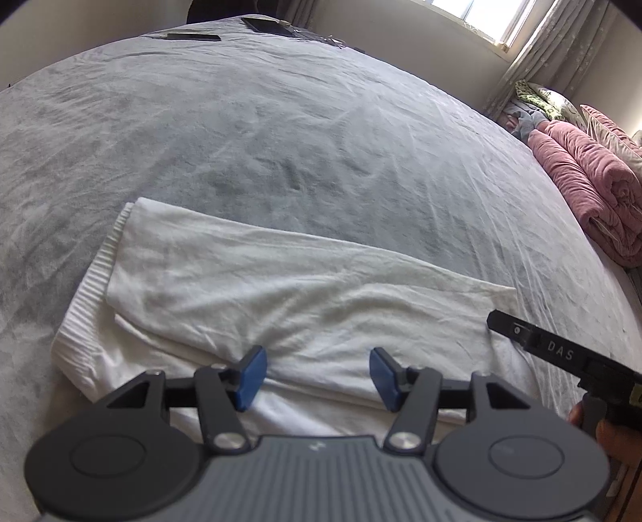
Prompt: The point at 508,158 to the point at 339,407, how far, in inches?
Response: roughly 36.1 in

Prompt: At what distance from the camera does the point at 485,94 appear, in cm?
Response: roughly 167.6 cm

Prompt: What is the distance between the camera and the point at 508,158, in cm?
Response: roughly 71.8 cm

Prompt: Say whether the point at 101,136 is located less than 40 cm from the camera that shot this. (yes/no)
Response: yes

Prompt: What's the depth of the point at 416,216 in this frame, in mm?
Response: roughly 308 mm

